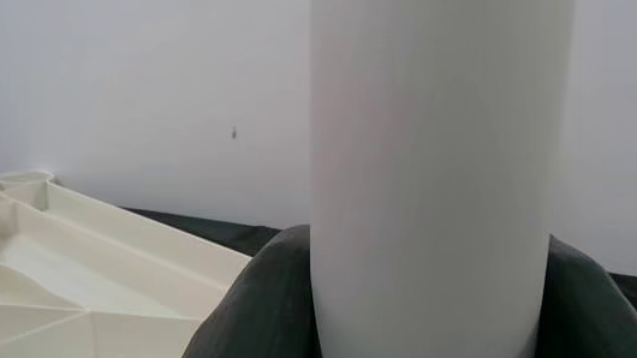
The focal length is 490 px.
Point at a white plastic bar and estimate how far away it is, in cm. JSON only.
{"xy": [441, 17], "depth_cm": 5.6}
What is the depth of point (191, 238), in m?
0.398
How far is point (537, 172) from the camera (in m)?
0.062
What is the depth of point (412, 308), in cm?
6.1
